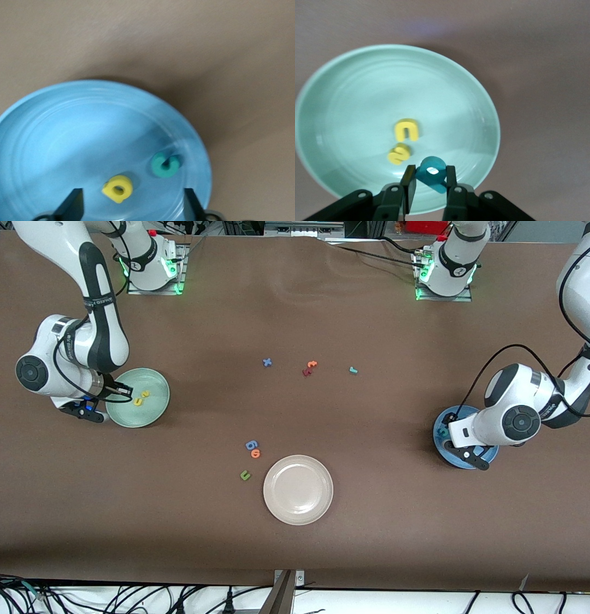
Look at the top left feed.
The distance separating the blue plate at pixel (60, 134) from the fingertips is eighty-three millimetres.
